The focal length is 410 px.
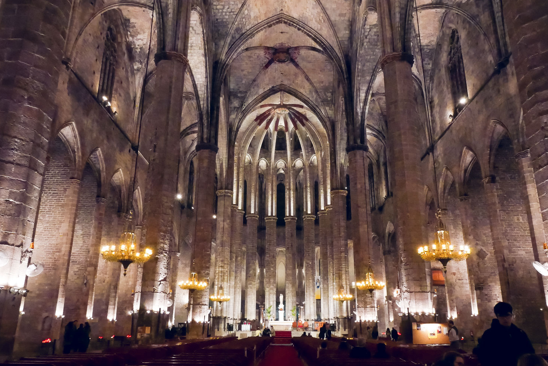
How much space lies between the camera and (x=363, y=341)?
7321mm

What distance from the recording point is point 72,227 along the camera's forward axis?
15.7 meters

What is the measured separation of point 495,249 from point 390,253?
1450cm

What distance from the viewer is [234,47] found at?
2458cm

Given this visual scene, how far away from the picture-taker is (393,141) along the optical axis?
13488mm

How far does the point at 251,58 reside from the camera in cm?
2872

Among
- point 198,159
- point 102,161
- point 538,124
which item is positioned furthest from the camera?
point 198,159

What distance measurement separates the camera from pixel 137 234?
78.2 feet

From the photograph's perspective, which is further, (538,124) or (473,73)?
(473,73)

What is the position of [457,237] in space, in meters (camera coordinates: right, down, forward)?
(9.57, 2.82, 21.01)

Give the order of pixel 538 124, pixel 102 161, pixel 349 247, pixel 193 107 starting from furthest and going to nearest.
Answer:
pixel 349 247
pixel 193 107
pixel 102 161
pixel 538 124

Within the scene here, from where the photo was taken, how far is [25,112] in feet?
23.6

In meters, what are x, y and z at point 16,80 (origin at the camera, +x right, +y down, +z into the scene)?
(-4.52, -1.81, 7.22)

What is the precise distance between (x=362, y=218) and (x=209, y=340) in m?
10.3

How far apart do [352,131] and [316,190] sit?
682 inches

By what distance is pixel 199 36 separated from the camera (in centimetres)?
2221

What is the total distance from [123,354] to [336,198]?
23019 mm

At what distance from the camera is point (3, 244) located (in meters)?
6.65

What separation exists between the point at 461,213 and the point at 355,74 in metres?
9.72

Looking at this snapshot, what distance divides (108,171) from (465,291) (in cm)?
1859

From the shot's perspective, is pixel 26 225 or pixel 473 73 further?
pixel 473 73

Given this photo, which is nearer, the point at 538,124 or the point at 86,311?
the point at 538,124

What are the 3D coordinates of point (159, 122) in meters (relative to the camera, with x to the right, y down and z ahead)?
(-3.87, -2.03, 13.84)
